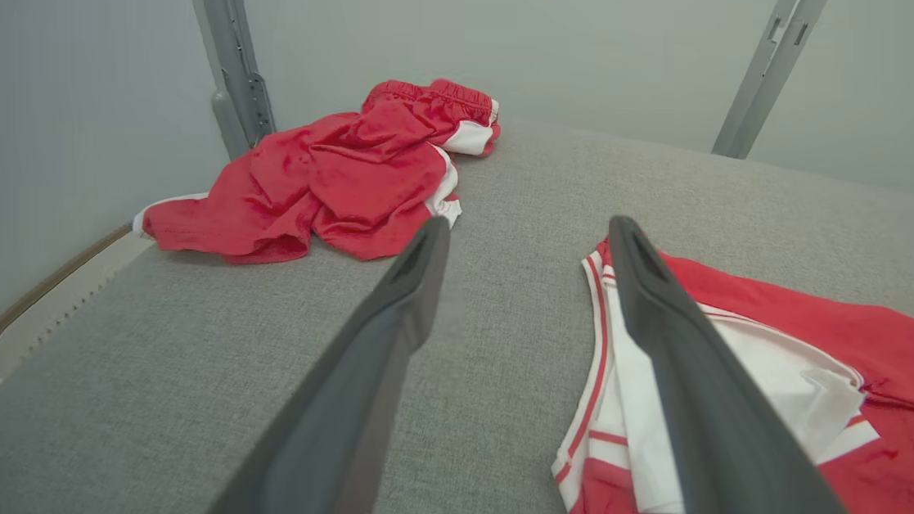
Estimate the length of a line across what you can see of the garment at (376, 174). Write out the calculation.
Physical size ≈ 26.5 cm
Opposite edges: (209, 252), (496, 119)
Size in pixels = sqrt((496 - 209)^2 + (252 - 119)^2) = 316 px
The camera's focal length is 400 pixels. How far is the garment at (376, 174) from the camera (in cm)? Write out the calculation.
Depth = focal length * physical size / size in pixels = 400 * 26.5 / 316 = 33.5 cm
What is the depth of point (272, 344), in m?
0.23
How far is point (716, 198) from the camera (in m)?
0.39
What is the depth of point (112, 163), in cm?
53.0
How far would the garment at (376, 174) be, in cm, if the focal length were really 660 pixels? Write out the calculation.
Depth = focal length * physical size / size in pixels = 660 * 26.5 / 316 = 55.3 cm
